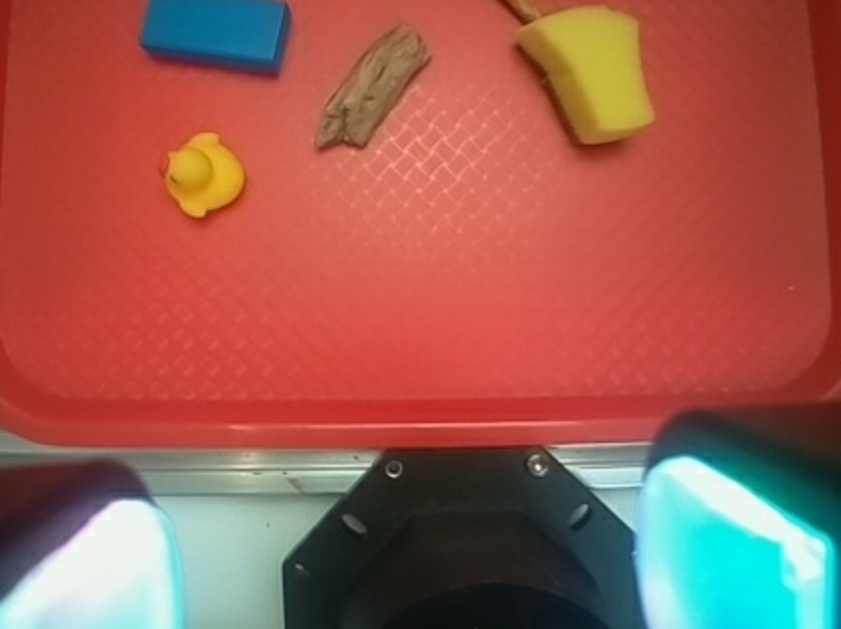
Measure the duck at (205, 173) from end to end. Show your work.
True size ≈ 3.0 cm
Edges: (173, 195), (234, 155)
Apparent size = √((234 − 173)² + (195 − 155)²) = 73 px
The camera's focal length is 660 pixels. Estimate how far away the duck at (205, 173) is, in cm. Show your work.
Distance from the camera = focal length × true size ÷ apparent size = 660 × 3.0 ÷ 73 = 27.1 cm
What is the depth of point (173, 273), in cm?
28.1
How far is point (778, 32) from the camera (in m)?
0.298
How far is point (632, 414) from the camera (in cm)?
27.4
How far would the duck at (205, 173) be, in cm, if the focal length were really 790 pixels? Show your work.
Distance from the camera = focal length × true size ÷ apparent size = 790 × 3.0 ÷ 73 = 32.5 cm
